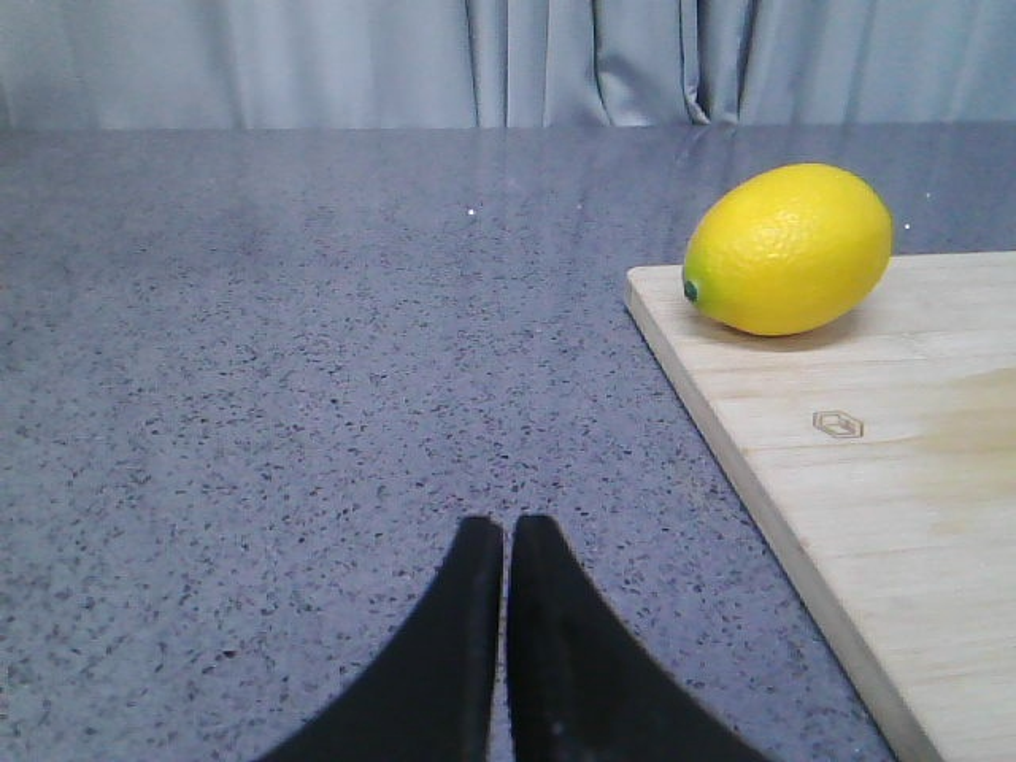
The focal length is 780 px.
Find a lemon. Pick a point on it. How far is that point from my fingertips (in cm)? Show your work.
Where the fingertips would meet: pixel (506, 571), depth ≈ 11.6 cm
Lemon: pixel (789, 248), depth ≈ 29.3 cm
Forward = object depth − fingertip depth = 29.3 − 11.6 = 17.7 cm
Right of the fingertips ≈ 10.5 cm
Down from the fingertips ≈ -7.1 cm
Distance = √(forward² + right² + down²) = √(17.7² + 10.5² + (-7.1)²) = 21.8 cm
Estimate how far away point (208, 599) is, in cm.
22.5
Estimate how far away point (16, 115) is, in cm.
63.3
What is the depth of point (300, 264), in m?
0.43
